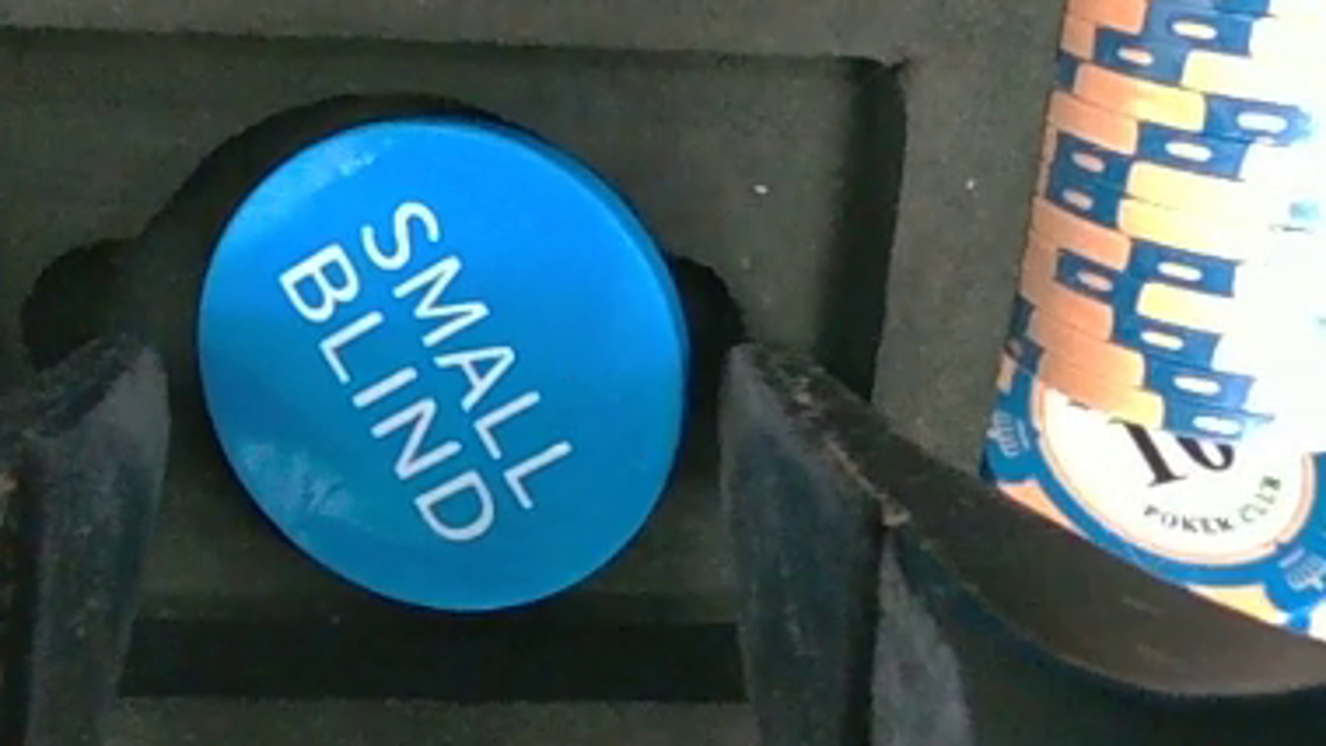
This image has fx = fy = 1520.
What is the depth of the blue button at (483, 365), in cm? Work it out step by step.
True span: about 4.3 cm
Edge pixels: (201, 365), (683, 365)
Apparent span = 683 - 201 = 482 px
Depth = focal length * true span / apparent span = 1520 * 4.3 / 482 = 13.6 cm
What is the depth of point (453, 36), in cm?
12.9
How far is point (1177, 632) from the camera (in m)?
0.07
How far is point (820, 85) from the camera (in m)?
0.14
